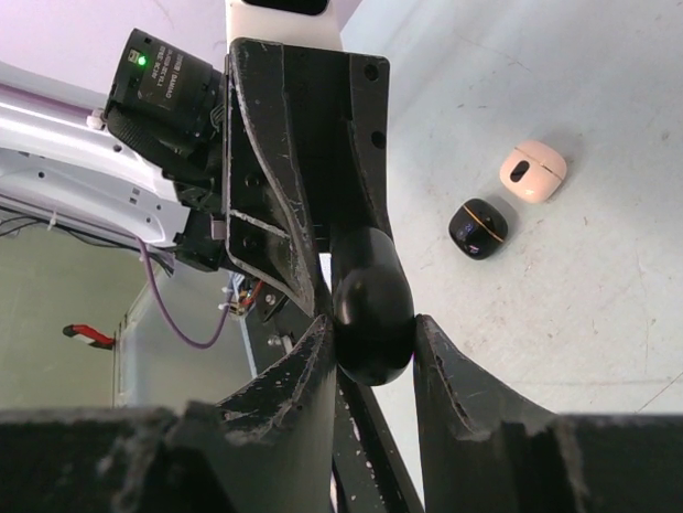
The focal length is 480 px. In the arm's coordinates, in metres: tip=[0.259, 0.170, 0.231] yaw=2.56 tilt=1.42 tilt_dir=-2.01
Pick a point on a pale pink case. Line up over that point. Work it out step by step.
Pale pink case: pixel (534, 164)
Where the gripper would land: (376, 322)
Error right in the image ≈ -0.017 m, ignoring height (the point only appears right of the landing spot because of the viewpoint)
Error up in the image ≈ 0.188 m
Image right, in the arm's axes = (cos(yaw), sin(yaw)) = (cos(2.56), sin(2.56)) = (-0.836, 0.549)
Image up, in the arm's axes = (-sin(yaw), cos(yaw)) = (-0.549, -0.836)
Move = error right * image right + error up * image up = -0.017 * (-0.836, 0.549) + 0.188 * (-0.549, -0.836) = (-0.089, -0.167) m
Goal = tip + move = (0.259, 0.170) + (-0.089, -0.167) = (0.170, 0.003) m
Length of the move = sqrt((-0.089)^2 + (-0.167)^2) = 0.189 m
Lined up already (within 0.02 m)? 0.189 >= 0.02, so no
